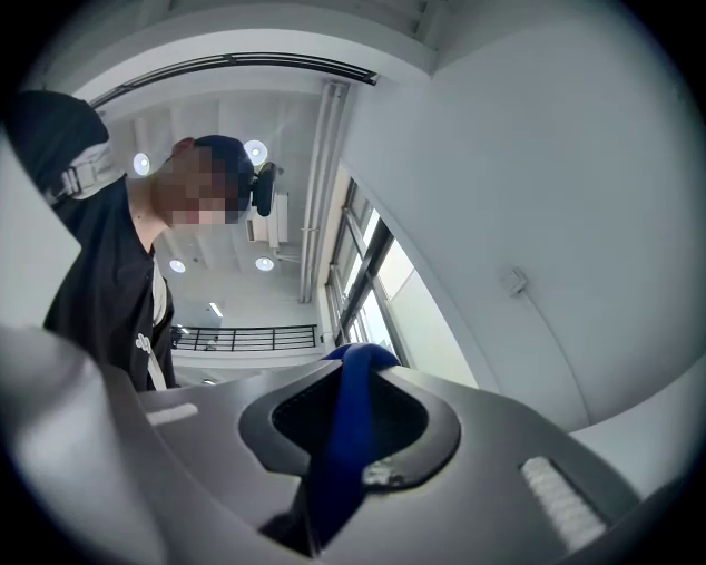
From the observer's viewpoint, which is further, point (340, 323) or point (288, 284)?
point (288, 284)

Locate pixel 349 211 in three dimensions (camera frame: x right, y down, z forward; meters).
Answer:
(-0.078, -1.391, 3.147)

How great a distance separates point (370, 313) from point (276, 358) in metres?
3.466

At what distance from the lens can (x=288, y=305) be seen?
17.463 ft

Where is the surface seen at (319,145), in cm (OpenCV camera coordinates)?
(-60.0, -239.2, 244.6)

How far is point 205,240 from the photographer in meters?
3.553

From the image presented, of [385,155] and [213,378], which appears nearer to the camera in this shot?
[385,155]

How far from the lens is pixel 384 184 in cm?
126.3

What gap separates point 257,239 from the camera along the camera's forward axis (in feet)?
13.004

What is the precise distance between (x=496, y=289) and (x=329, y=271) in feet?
14.347

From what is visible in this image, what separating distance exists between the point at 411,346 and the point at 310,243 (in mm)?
3502

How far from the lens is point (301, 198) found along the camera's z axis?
374.0cm

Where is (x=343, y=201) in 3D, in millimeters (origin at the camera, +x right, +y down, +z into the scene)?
(-193, -1639, 3206)

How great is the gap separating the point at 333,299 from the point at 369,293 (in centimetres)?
246.2

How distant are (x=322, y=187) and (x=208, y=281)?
463.8 cm

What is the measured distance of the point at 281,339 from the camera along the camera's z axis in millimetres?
4683

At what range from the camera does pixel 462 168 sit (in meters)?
0.598

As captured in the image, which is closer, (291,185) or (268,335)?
(291,185)

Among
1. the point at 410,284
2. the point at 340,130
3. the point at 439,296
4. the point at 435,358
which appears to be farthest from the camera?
the point at 340,130

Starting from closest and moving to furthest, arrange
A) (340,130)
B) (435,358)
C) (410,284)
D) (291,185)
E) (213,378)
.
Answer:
(435,358) < (410,284) < (340,130) < (291,185) < (213,378)

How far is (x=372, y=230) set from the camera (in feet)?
7.666

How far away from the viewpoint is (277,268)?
5.028 meters

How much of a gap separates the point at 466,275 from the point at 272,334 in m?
5.208
